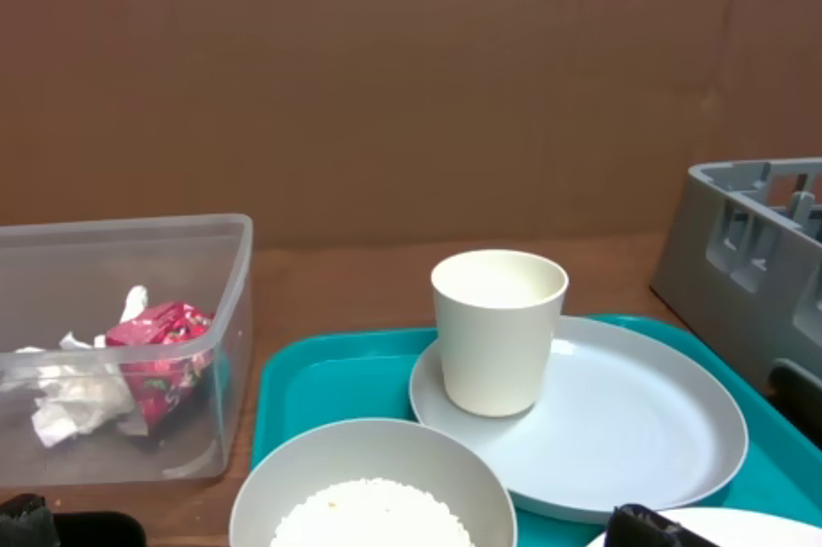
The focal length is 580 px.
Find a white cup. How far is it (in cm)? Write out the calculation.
Location: (498, 285)
Edges: (500, 250), (500, 416)
Size in pixels = 416 - 250 = 166 px
True size: about 10.2 cm
Distance = focal length * true size / size in pixels = 580 * 10.2 / 166 = 35.6 cm
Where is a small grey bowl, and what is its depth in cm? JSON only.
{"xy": [362, 448], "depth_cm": 30.0}
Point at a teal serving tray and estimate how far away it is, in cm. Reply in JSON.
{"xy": [336, 380], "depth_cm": 40.6}
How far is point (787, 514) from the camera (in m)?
0.287
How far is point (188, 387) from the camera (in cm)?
29.1
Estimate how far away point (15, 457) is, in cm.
31.7
